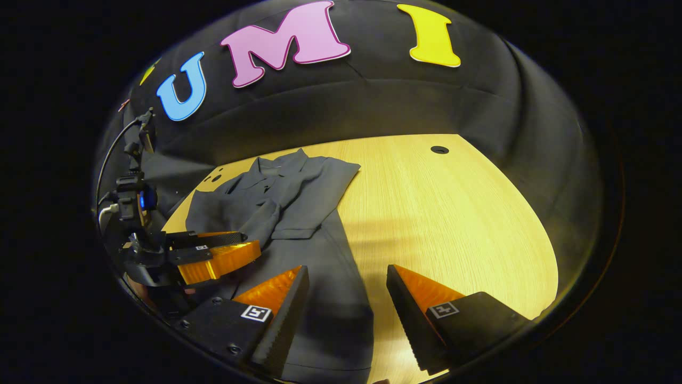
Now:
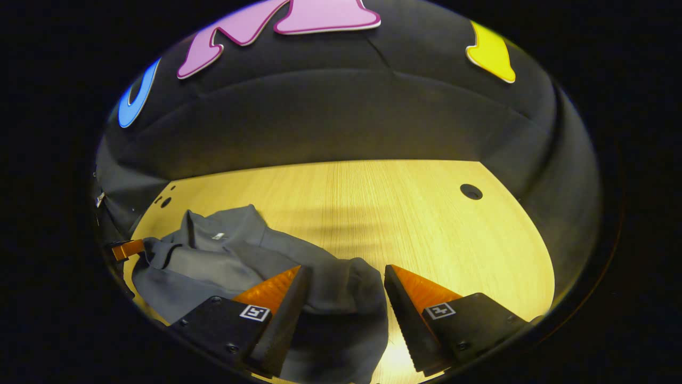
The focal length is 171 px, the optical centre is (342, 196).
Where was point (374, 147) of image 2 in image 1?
[366, 129]
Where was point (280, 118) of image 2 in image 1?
[306, 115]
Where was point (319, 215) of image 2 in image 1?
hidden
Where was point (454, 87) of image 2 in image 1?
[409, 81]
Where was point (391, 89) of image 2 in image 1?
[367, 91]
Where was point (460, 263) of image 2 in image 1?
[415, 183]
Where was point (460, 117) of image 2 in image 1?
[422, 100]
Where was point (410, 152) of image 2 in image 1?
[393, 130]
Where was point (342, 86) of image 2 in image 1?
[338, 94]
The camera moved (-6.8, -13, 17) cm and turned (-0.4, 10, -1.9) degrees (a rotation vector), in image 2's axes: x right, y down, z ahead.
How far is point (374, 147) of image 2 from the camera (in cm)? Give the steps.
Match in image 1: (366, 129)
Lens distortion: too large to triangulate
Depth by eye ≈ 33.8 cm
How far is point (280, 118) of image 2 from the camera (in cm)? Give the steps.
Match in image 1: (306, 115)
Lens distortion: too large to triangulate
Depth by eye ≈ 25.9 cm
